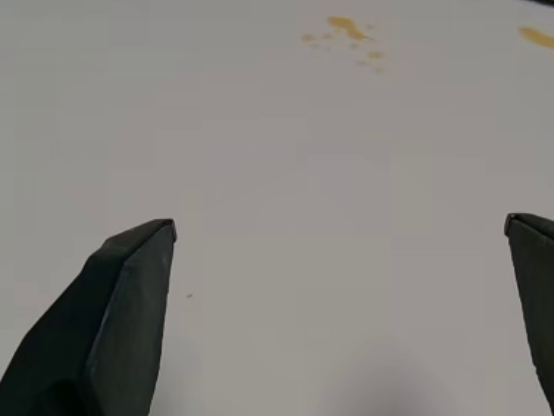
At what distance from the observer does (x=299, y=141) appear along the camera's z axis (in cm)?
27.6

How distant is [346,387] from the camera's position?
178 mm

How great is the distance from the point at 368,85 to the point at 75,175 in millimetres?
162

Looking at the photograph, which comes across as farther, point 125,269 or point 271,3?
point 271,3

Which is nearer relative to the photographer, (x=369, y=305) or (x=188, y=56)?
(x=369, y=305)

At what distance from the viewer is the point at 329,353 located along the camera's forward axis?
0.19 metres

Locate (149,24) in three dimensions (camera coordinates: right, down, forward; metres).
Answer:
(-0.079, -0.114, 0.364)

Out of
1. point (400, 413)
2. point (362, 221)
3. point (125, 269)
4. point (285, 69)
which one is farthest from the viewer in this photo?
point (285, 69)

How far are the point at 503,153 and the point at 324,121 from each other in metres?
0.09

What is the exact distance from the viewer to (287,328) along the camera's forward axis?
7.65 inches

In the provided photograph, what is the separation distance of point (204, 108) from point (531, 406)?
0.20m

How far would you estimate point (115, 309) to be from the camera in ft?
0.30

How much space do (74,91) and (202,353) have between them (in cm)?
17.6

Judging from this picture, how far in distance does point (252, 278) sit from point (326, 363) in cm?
4.4

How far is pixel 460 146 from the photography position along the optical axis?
28.0 cm

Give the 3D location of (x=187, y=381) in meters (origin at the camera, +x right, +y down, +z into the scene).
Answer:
(-0.027, 0.053, 0.177)

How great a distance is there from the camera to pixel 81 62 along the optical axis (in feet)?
1.06

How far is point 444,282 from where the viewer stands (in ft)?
0.70

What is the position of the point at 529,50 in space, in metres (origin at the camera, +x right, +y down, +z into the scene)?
(0.160, -0.100, 0.361)

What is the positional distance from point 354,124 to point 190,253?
0.385 feet

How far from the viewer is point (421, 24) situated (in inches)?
15.13

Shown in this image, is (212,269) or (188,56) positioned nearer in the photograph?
(212,269)

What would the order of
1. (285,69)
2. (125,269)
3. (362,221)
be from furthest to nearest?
(285,69)
(362,221)
(125,269)
